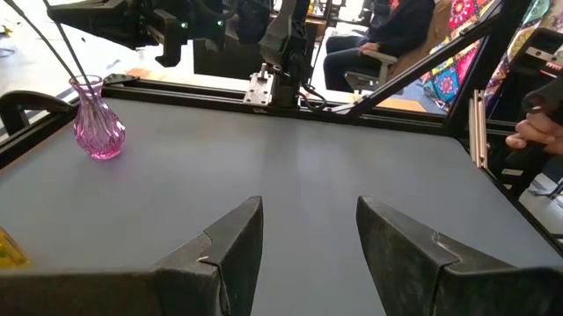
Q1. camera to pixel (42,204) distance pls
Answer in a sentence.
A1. The z-distance from the camera to pixel (42,204) is 12.9 in.

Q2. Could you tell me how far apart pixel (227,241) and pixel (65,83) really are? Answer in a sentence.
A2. Pixel (227,241) and pixel (65,83) sit about 126.5 in from each other.

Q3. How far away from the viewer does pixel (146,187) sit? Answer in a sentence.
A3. The estimated depth of pixel (146,187) from the camera is 14.6 in.

